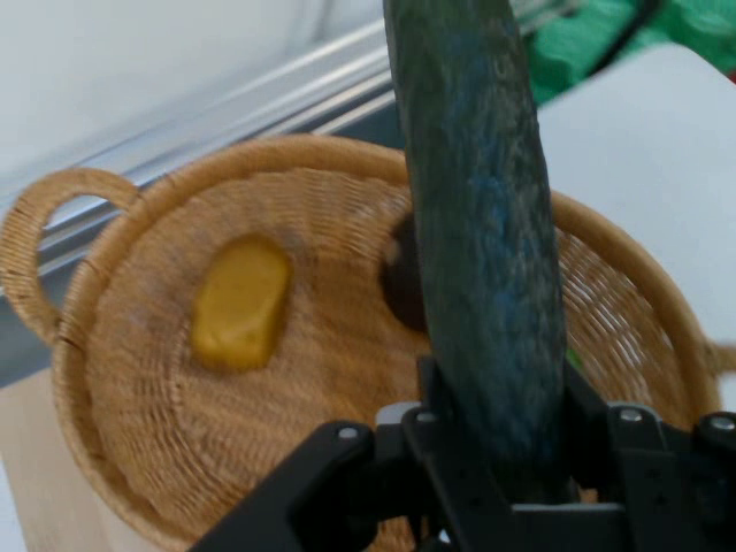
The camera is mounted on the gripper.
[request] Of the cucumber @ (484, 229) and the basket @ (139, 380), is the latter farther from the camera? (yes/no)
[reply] Yes
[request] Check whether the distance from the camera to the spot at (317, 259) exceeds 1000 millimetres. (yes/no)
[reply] No
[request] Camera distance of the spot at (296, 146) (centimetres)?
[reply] 43.7 centimetres
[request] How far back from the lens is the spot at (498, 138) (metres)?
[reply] 0.143 metres
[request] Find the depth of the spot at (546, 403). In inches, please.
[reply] 5.9 inches
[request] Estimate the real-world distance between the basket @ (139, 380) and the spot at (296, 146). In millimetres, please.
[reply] 171 millimetres
